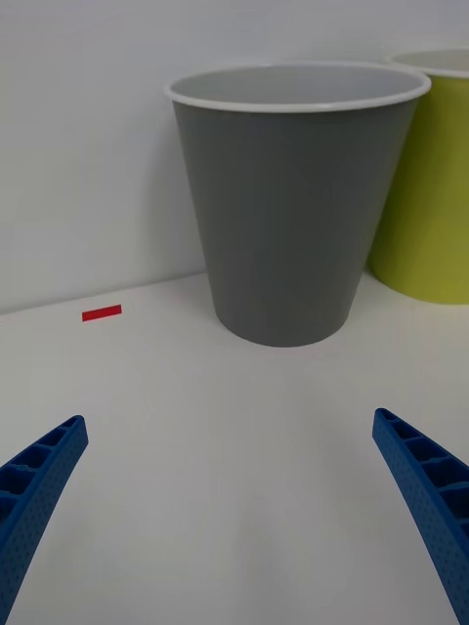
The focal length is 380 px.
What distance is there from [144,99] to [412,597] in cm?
45.3

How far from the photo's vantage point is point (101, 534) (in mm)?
262

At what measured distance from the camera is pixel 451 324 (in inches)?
16.43

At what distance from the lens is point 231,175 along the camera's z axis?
0.938ft

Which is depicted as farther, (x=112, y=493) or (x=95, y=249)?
(x=95, y=249)

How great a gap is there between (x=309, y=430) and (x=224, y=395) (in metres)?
0.082

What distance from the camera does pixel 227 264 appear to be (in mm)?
356

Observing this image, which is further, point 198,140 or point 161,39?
point 161,39

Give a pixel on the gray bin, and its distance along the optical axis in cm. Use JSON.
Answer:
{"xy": [287, 206], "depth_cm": 29.1}

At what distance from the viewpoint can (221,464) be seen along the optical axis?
0.300 metres

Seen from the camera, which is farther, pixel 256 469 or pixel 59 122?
pixel 59 122

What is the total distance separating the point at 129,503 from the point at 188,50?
1.316ft

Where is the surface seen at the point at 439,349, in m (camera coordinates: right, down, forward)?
(0.211, 0.035, 0.390)

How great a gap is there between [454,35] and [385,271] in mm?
269

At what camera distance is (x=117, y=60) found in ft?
1.154

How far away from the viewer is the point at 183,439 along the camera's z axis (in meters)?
0.320

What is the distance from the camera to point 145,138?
396mm

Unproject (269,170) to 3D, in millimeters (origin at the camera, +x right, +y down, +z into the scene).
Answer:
(26, -102, 272)
